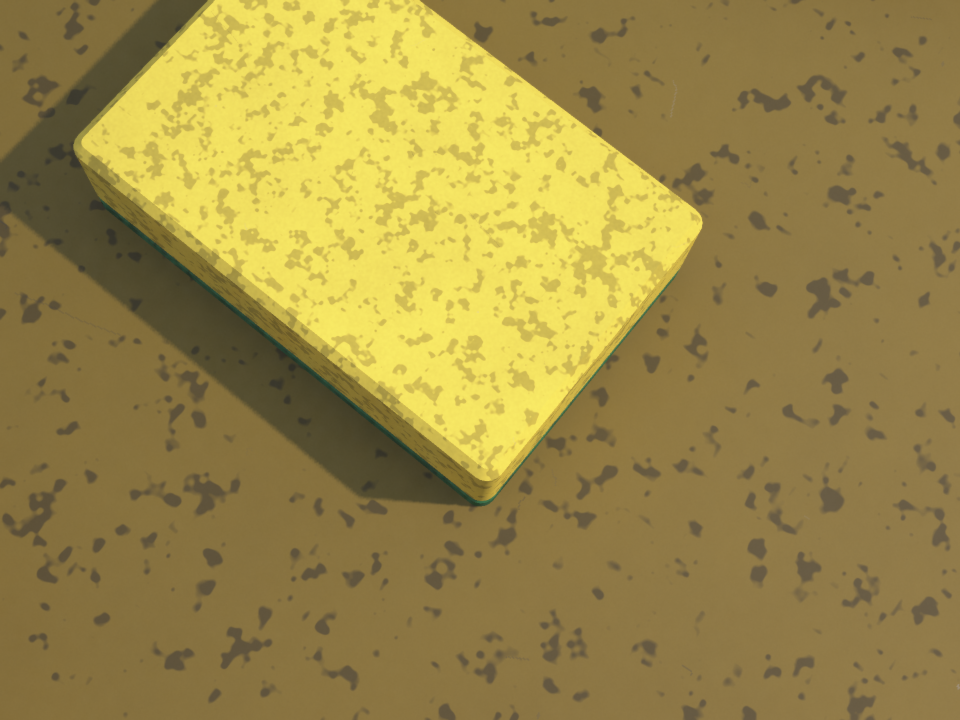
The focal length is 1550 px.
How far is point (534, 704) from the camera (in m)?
0.323
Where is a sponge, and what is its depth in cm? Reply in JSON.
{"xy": [392, 217], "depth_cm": 31.4}
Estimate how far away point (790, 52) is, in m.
0.364
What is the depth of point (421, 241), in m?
0.313
